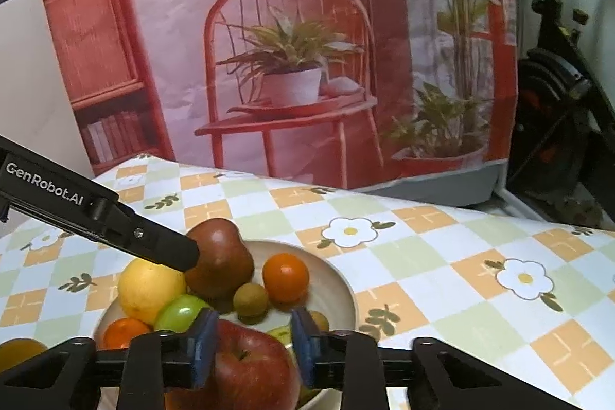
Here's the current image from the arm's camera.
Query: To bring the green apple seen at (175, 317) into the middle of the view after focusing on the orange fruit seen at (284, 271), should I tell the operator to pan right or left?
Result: Left.
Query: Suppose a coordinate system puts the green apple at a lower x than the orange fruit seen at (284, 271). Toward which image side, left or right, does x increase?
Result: Right.
